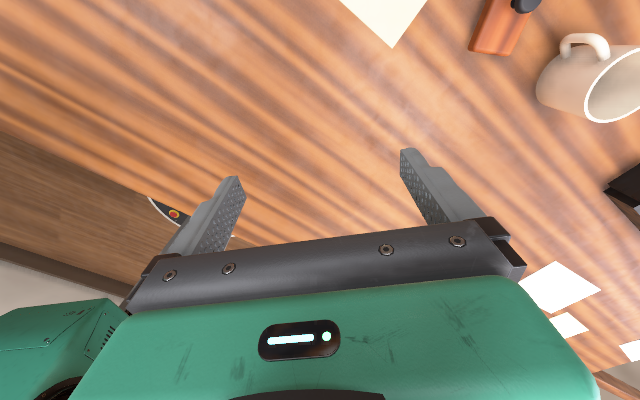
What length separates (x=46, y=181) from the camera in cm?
136.7

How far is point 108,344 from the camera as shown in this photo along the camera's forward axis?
0.06 meters

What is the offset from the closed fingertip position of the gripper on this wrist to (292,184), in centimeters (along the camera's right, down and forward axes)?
(-5.8, -1.6, 34.0)

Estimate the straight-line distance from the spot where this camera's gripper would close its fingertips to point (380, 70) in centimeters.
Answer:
30.7

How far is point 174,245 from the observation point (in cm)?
11.1

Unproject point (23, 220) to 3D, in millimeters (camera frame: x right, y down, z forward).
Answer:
(-1943, 134, 1536)

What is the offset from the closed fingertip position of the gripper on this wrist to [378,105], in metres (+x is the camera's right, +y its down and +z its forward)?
(0.104, -0.148, 0.248)

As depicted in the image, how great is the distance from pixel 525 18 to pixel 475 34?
0.06m

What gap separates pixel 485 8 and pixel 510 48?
0.07 m

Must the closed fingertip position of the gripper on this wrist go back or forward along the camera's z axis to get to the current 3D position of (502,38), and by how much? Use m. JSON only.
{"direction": "forward", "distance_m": 0.172}

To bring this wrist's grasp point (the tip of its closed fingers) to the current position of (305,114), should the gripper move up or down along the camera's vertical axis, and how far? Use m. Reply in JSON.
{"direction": "up", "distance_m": 0.136}

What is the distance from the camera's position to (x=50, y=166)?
1.31 m

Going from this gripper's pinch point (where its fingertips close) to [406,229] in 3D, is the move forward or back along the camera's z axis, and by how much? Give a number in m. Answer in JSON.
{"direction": "back", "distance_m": 0.087}

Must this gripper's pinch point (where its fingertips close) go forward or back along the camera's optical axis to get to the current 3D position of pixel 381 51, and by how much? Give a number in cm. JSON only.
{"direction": "forward", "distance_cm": 20.2}

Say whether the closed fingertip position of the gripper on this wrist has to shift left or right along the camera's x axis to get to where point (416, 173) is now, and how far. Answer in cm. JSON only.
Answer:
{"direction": "right", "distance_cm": 5.3}

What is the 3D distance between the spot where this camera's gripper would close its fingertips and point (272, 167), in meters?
0.34

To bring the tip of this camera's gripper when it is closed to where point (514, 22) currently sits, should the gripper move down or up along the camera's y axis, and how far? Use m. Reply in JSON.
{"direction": "up", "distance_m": 0.229}

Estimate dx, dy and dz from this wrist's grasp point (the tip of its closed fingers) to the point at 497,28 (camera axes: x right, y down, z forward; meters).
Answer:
(0.250, -0.223, 0.165)

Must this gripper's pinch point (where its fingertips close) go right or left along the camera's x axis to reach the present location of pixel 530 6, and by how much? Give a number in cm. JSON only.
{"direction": "right", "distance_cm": 26.4}

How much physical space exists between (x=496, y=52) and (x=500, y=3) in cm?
5.9
